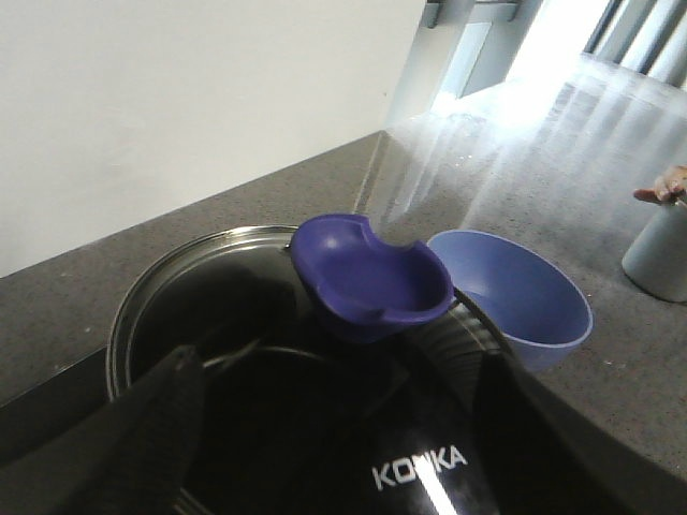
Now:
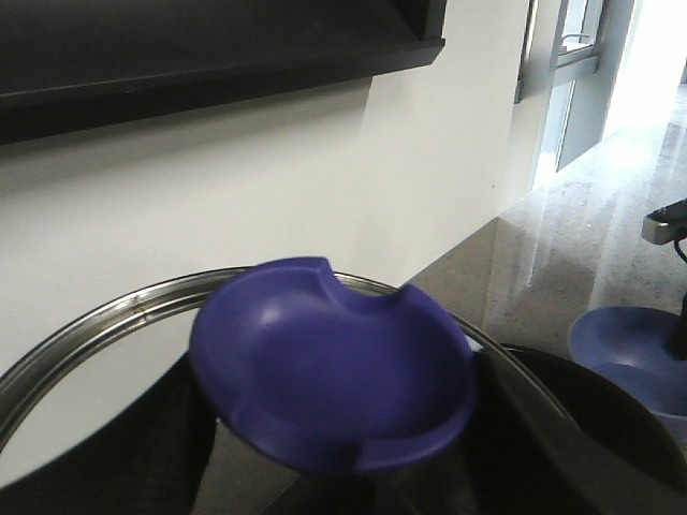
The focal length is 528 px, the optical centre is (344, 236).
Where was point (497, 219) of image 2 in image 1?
[382, 132]
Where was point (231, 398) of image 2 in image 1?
on the gripper
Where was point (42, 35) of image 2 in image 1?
out of view
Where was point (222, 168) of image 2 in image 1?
out of view
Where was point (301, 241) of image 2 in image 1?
[117, 78]
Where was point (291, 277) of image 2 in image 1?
moved
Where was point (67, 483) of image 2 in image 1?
on the gripper
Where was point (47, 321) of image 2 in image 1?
out of view
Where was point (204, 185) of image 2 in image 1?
out of view
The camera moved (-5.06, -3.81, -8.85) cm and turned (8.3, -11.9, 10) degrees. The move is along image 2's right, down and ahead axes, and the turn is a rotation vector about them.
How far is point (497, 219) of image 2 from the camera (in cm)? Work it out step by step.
Same point in image 1: (382, 132)
Lens distortion: small
Corrected for the turn = (382, 132) rotated by (-8.3, 11.9, -10) degrees = (481, 193)
Parallax in y = 193 − 219 = -26 px
Pixels from centre = 193 − 236 = -43 px
Depth = (focal length × move down − pixels from centre × move ahead) ÷ parallax = (528 × (-3.81) − (-43) × (-8.85)) ÷ (-26) = (-2011.68 − 380.55) ÷ (-26) = -2392.23 ÷ (-26) = 92.0 cm
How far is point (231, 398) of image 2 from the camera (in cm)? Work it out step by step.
Same point in image 1: it moves with the camera, so can't triangulate
Estimated depth ≈ 9.7 cm
